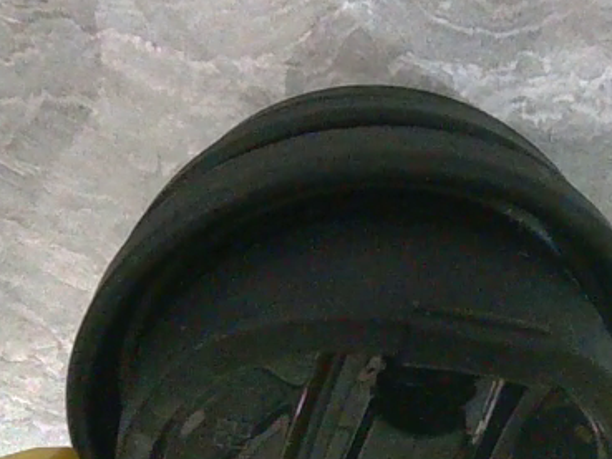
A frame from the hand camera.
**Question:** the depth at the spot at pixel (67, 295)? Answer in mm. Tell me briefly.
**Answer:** Somewhere near 140 mm.

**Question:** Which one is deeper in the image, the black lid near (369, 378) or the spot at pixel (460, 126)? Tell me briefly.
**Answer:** The spot at pixel (460, 126), I'd say.

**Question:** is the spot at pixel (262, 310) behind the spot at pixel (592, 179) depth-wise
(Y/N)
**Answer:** N

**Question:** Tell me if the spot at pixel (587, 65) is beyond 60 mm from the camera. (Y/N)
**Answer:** Y

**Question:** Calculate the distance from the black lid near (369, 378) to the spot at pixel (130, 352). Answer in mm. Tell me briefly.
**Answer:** 35 mm

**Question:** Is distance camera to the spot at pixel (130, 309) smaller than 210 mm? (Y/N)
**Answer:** Y

